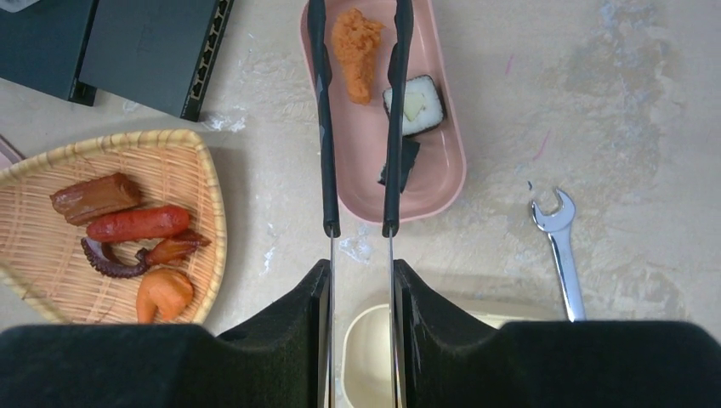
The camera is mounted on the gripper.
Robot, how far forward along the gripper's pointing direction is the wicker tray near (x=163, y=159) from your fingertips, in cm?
Approximately 16.5 cm.
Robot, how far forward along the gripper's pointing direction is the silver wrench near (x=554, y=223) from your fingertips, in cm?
Approximately 11.8 cm.
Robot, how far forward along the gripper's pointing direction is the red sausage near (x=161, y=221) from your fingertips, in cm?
Approximately 12.0 cm.
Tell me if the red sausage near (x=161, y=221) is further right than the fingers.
No.
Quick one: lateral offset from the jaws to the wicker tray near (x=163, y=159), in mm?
For the wicker tray near (x=163, y=159): 173 mm left.
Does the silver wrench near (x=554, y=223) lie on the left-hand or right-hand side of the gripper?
The answer is right.
